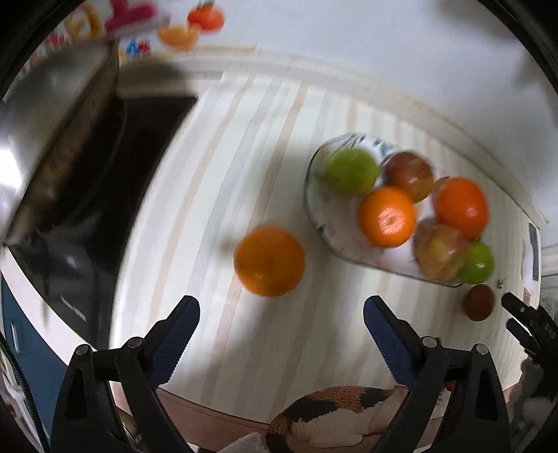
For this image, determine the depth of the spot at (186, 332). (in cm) 8.7
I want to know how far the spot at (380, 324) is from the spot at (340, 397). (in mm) 191
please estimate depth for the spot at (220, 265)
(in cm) 22.1
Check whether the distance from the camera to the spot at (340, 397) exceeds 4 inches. yes
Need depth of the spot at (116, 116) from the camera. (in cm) 17.8
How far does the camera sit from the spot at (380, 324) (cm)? 8.4
